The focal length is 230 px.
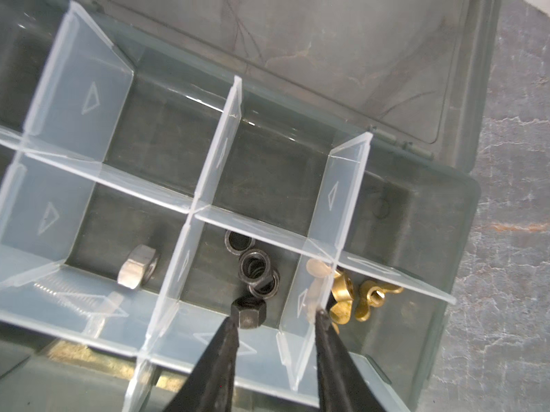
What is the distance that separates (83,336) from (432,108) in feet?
0.849

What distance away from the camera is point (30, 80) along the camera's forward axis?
0.141m

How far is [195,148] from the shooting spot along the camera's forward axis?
0.512 ft

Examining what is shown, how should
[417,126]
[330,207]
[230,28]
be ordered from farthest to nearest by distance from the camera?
1. [417,126]
2. [230,28]
3. [330,207]

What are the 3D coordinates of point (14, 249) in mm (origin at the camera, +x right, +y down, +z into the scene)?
(-122, 19, 106)

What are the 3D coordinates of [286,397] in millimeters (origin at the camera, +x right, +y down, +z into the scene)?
(5, 86, 114)

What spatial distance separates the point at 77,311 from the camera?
0.113m

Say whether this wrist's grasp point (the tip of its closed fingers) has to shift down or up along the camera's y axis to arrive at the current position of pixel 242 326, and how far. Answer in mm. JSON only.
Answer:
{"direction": "down", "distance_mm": 20}

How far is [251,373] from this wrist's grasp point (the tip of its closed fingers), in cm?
4.0

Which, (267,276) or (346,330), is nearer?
(267,276)

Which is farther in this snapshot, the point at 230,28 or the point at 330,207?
the point at 230,28

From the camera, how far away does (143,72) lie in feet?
0.481

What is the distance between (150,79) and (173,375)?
18.6cm

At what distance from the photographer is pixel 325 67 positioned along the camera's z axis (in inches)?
6.74

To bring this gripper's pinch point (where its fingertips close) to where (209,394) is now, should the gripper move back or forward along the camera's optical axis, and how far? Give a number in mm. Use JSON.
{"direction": "back", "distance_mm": 34}

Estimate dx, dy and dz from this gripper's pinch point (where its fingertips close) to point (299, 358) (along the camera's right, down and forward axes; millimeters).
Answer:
(10, 24, 26)

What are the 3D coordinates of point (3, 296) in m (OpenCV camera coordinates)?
(-0.124, 0.038, 0.103)

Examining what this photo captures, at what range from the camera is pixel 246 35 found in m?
0.162

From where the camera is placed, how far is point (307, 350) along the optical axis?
0.117m

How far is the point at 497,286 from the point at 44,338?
33.7 centimetres

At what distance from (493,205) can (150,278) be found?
27.0cm

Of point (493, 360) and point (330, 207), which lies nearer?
point (330, 207)

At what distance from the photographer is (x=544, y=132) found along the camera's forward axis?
0.664 ft

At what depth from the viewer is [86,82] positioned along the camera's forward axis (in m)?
0.113

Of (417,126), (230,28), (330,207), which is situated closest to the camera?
(330,207)

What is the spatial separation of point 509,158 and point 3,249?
1.099 ft

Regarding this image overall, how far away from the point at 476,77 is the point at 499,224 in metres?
0.115
